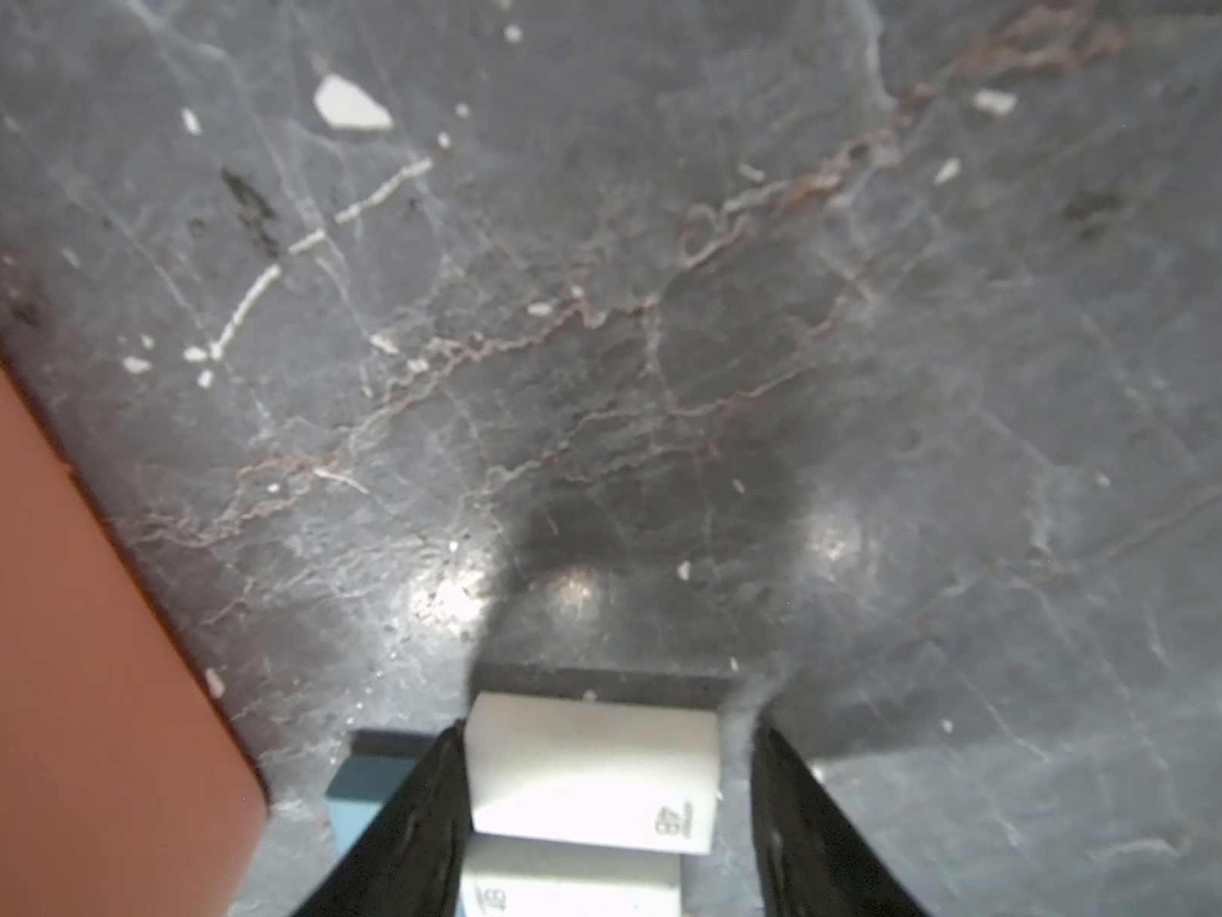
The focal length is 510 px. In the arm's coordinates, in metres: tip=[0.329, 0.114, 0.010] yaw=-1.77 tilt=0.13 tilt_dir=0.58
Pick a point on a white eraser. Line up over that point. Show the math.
White eraser: at (594, 775)
Where the gripper would land: (622, 753)
Gap right in the picture: about -0.004 m
Gap up in the picture: about -0.001 m
Picture right, in the arm's axes = (cos(yaw), sin(yaw)) = (cos(-1.77), sin(-1.77)) = (-0.198, -0.980)
Picture up, in the arm's axes = (-sin(yaw), cos(yaw)) = (0.980, -0.198)
Move = gap right * picture right + gap up * picture up = -0.004 * (-0.198, -0.980) + (-0.001) * (0.980, -0.198) = (0.000, 0.004) m
Target = tip + move = (0.329, 0.114) + (0.000, 0.004) = (0.329, 0.118) m
Length of the move = sqrt(0.000^2 + 0.004^2) = 0.004 m
Lined up before the move (within 0.02 m)? 0.004 < 0.02, so yes
